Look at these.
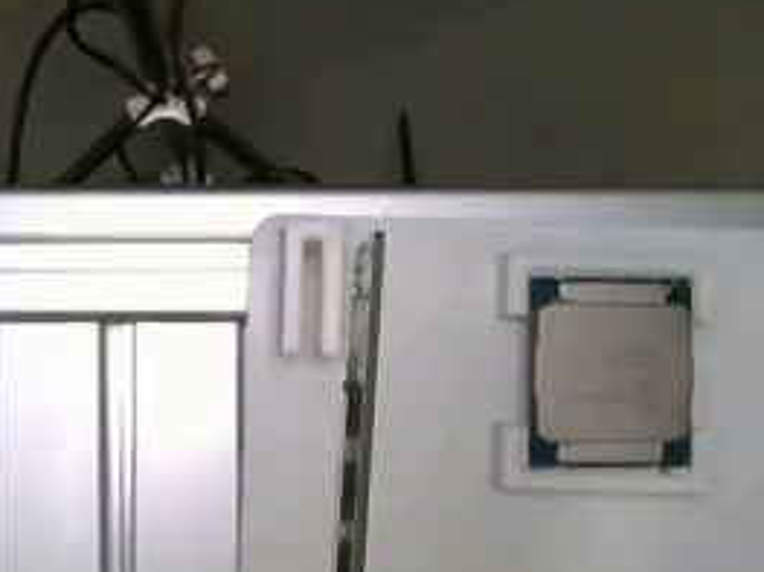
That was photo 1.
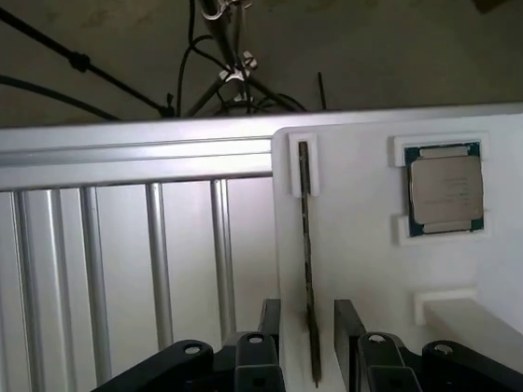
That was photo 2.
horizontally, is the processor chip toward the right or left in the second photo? right
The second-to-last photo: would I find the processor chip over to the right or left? right
